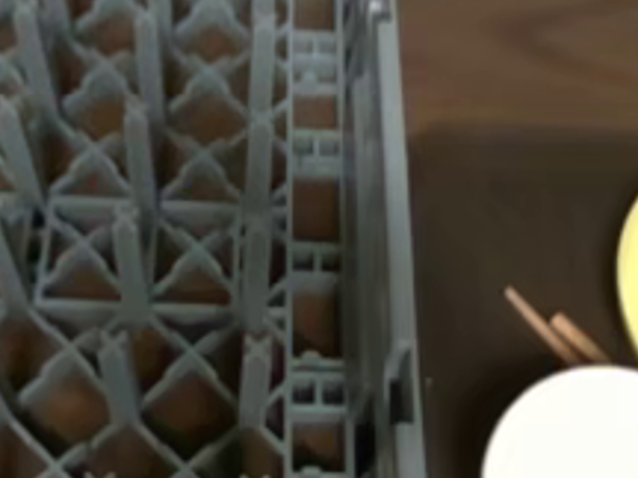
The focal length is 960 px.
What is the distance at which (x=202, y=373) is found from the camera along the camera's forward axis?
43.3 centimetres

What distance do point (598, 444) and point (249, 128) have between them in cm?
22.6

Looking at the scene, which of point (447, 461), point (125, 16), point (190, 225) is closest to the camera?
point (447, 461)

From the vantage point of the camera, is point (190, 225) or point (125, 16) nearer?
point (190, 225)

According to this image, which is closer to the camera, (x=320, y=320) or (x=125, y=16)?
(x=320, y=320)

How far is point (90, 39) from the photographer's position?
20.56 inches

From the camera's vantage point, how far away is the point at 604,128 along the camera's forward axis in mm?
540

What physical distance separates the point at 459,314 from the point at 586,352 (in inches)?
2.54

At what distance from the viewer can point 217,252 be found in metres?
0.465

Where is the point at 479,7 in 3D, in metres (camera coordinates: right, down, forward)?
(0.097, -0.139, 0.577)

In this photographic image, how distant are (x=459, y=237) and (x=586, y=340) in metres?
0.081

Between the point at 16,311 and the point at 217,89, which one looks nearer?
the point at 16,311

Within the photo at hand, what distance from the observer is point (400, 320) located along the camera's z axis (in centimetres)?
36.2

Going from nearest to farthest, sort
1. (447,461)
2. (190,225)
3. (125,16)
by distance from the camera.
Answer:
(447,461) → (190,225) → (125,16)

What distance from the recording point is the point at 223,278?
0.454 metres

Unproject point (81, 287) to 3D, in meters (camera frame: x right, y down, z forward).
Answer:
(-0.111, 0.023, 0.450)

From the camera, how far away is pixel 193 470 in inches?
15.85

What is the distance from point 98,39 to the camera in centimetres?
52.3

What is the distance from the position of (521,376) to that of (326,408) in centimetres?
9.9

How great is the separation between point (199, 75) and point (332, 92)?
71mm

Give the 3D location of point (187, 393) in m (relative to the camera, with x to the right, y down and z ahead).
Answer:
(-0.059, 0.070, 0.433)

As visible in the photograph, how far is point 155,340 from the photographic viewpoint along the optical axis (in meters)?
0.443

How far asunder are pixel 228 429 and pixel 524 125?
240mm
